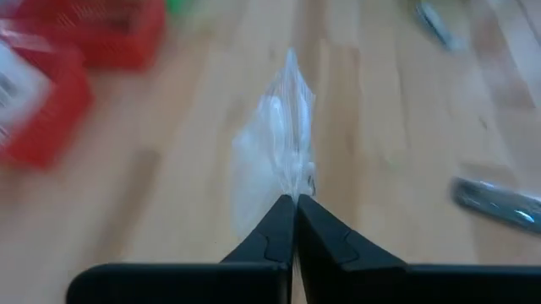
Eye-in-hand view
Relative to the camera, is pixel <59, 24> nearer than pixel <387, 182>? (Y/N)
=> N
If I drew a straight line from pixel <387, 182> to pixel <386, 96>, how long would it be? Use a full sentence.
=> The segment joining pixel <387, 182> and pixel <386, 96> has a length of 10.2 cm.
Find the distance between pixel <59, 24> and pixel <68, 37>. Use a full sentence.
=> The vector from pixel <59, 24> to pixel <68, 37> has a length of 10.8 cm.
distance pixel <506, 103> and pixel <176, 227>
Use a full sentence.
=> The segment joining pixel <506, 103> and pixel <176, 227> has a length of 34.7 cm.
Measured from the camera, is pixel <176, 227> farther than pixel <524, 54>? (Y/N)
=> N
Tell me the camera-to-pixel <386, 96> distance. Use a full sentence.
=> The camera is separated from pixel <386, 96> by 28.8 cm.
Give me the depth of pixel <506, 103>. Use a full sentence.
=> Looking through the camera, pixel <506, 103> is about 28.3 cm away.
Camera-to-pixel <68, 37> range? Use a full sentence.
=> The distance between the lens and pixel <68, 37> is 26.2 cm.
